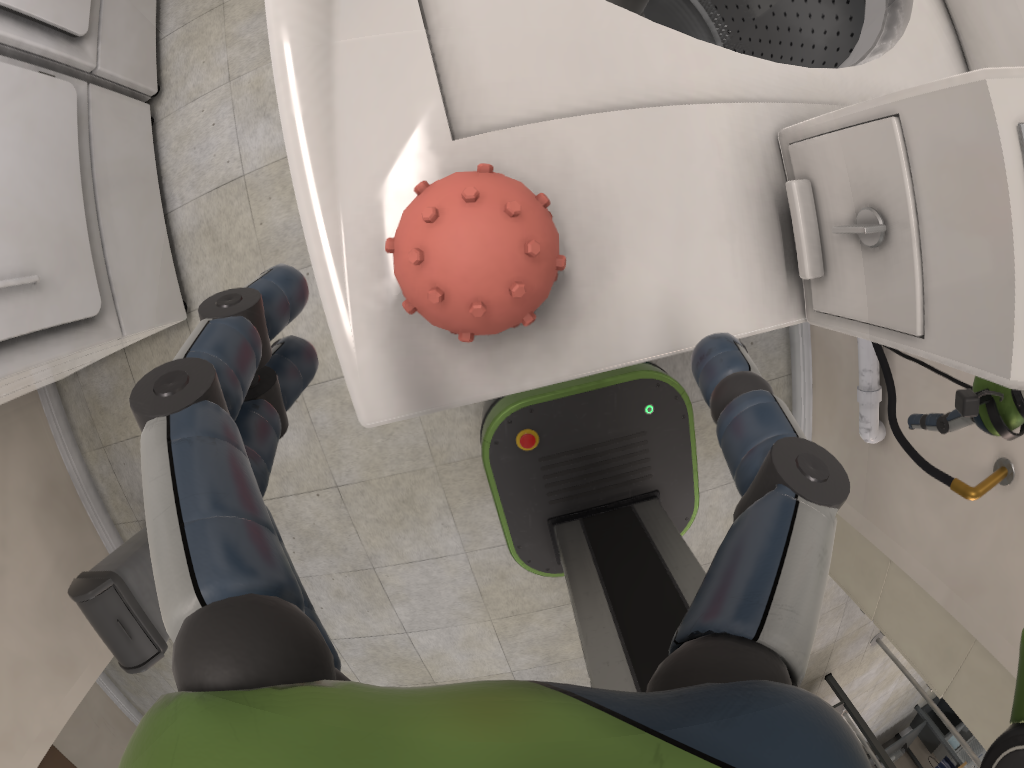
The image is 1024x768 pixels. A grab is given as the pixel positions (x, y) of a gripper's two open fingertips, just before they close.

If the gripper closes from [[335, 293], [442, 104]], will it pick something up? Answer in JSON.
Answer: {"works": false, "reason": "misses"}

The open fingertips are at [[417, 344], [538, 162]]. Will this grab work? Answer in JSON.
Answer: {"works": true}

